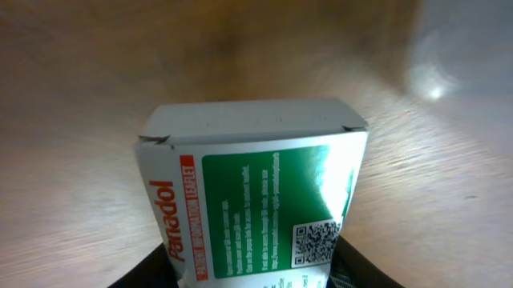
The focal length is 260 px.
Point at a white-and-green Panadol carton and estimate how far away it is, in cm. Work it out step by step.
Pixel: (250, 163)
Opposite edges: (147, 193), (352, 193)
Apparent size = 352 - 147 = 205 px
Actual size: about 4.7 cm
Depth = focal length * actual size / apparent size = 260 * 4.7 / 205 = 6.0 cm
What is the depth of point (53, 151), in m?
0.108
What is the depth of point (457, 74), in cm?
11.2
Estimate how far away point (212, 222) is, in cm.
6.0
